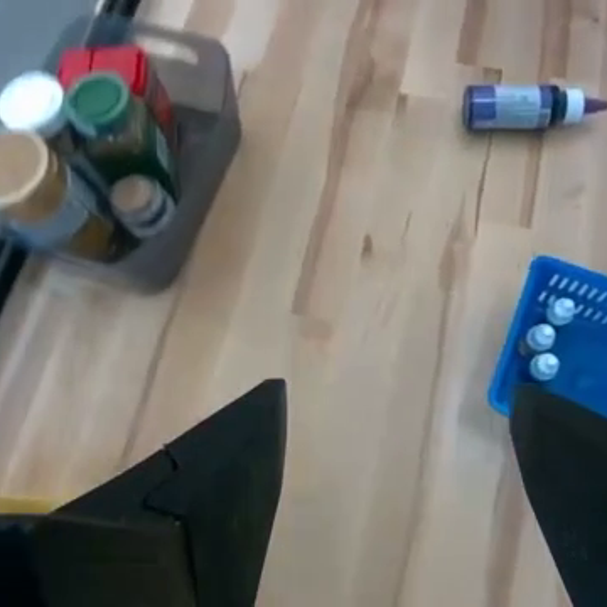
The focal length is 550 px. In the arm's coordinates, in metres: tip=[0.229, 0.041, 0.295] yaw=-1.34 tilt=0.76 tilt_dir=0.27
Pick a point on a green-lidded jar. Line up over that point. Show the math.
Green-lidded jar: pixel (127, 149)
Going straight down, the gripper lands at: (382, 506)
Error right in the image ≈ -0.176 m
Error up in the image ≈ 0.230 m
Image right, in the arm's axes = (cos(yaw), sin(yaw)) = (cos(-1.34), sin(-1.34)) = (0.229, -0.973)
Image up, in the arm's axes = (-sin(yaw), cos(yaw)) = (0.973, 0.229)
Move = error right * image right + error up * image up = -0.176 * (0.229, -0.973) + 0.230 * (0.973, 0.229) = (0.183, 0.224) m
Goal = tip + move = (0.229, 0.041) + (0.183, 0.224) = (0.412, 0.265) m
Distance to move = sqrt(0.183^2 + 0.224^2) = 0.289 m
Lined up already (within 0.02 m)? 0.289 >= 0.02, so no
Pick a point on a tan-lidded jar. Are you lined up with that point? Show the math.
Tan-lidded jar: pixel (21, 184)
Going straight down, the gripper lands at: (382, 506)
Error right in the image ≈ -0.226 m
Error up in the image ≈ 0.184 m
Image right, in the arm's axes = (cos(yaw), sin(yaw)) = (cos(-1.34), sin(-1.34)) = (0.229, -0.973)
Image up, in the arm's axes = (-sin(yaw), cos(yaw)) = (0.973, 0.229)
Move = error right * image right + error up * image up = -0.226 * (0.229, -0.973) + 0.184 * (0.973, 0.229) = (0.127, 0.262) m
Goal = tip + move = (0.229, 0.041) + (0.127, 0.262) = (0.356, 0.303) m
Distance to move = sqrt(0.127^2 + 0.262^2) = 0.291 m
Lined up (within 0.02 m)? 0.291 >= 0.02, so no
